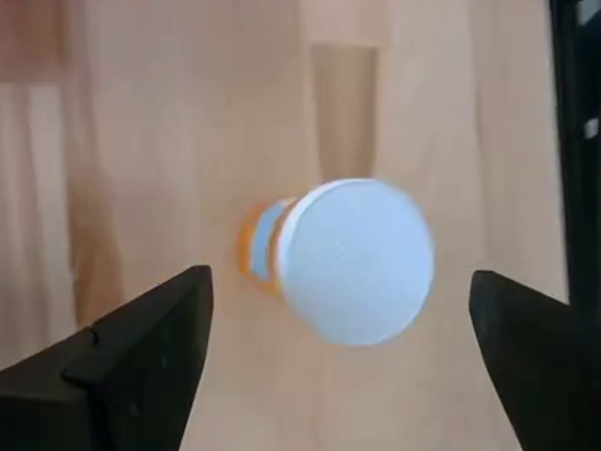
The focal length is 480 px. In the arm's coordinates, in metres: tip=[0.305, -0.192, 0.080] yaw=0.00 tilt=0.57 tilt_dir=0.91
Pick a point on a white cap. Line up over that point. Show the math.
White cap: pixel (354, 258)
Where the gripper would land: (315, 290)
Gap right in the image ~ 0.010 m
Gap up in the image ~ 0.009 m
Image right, in the arm's axes = (cos(yaw), sin(yaw)) = (cos(0.00), sin(0.00)) = (1.000, 0.000)
Image up, in the arm's axes = (-sin(yaw), cos(yaw)) = (0.000, 1.000)
Move = gap right * image right + gap up * image up = 0.010 * (1.000, 0.000) + 0.009 * (0.000, 1.000) = (0.010, 0.009) m
New position = tip + move = (0.305, -0.192) + (0.010, 0.009) = (0.315, -0.183) m
Distance to move = sqrt(0.010**2 + 0.009**2) = 0.013 m
Lined up already (within 0.02 m)? 0.013 < 0.02, so yes
